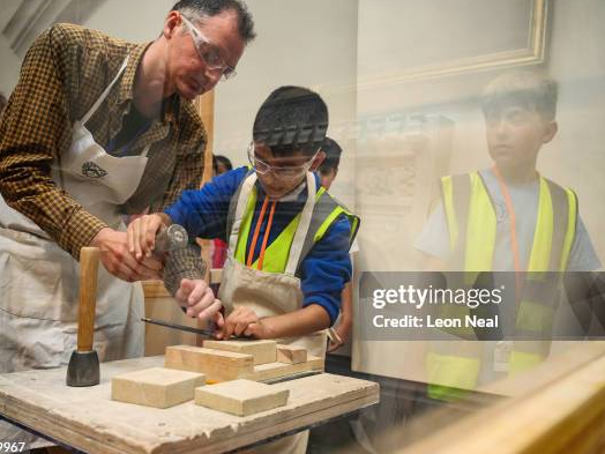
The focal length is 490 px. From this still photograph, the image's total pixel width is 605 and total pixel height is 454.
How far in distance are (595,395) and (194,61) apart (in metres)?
0.92

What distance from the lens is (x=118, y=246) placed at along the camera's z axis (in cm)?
75

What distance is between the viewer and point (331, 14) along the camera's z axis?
0.91 metres

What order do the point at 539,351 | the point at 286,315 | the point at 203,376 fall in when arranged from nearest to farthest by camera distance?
the point at 203,376
the point at 286,315
the point at 539,351

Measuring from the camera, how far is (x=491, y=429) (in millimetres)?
698

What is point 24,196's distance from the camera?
723 millimetres

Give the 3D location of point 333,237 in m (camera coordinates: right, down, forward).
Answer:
(0.05, 0.02, 0.85)

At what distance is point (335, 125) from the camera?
35.1 inches

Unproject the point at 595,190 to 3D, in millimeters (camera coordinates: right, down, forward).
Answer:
(623, -79, 1060)

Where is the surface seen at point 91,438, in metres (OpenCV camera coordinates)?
(-0.24, 0.24, 0.57)

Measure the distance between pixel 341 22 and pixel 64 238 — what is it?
604 mm

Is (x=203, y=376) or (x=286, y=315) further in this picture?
(x=286, y=315)

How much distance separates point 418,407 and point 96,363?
1.80 ft

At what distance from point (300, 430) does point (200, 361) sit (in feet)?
0.60

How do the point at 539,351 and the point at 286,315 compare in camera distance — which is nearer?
the point at 286,315

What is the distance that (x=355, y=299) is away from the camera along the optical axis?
858mm

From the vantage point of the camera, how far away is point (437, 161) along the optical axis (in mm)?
910

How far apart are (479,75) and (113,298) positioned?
757 mm

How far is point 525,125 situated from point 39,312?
90 centimetres

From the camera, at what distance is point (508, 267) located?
3.01 ft

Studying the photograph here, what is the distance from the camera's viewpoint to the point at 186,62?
80 cm

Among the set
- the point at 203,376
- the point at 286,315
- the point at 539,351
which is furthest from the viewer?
the point at 539,351

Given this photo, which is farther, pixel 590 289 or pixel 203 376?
pixel 590 289
